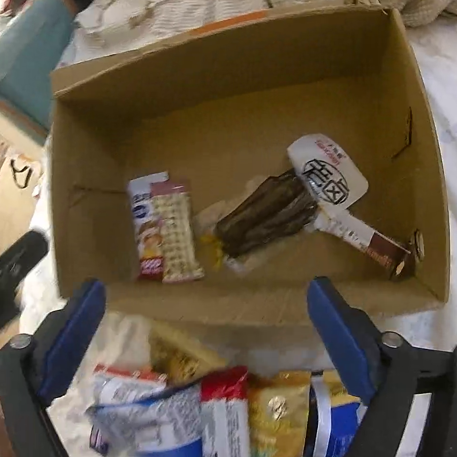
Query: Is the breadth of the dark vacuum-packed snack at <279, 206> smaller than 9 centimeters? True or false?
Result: true
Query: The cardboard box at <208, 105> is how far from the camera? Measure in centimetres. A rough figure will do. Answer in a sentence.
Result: The cardboard box at <208, 105> sits about 28 centimeters away.
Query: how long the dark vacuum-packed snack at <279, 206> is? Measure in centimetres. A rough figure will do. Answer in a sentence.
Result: It's 9 centimeters long.
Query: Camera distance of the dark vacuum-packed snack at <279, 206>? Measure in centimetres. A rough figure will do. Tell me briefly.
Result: 24 centimeters, roughly.
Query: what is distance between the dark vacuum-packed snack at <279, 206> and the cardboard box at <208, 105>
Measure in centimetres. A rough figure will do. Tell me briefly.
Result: approx 12 centimeters
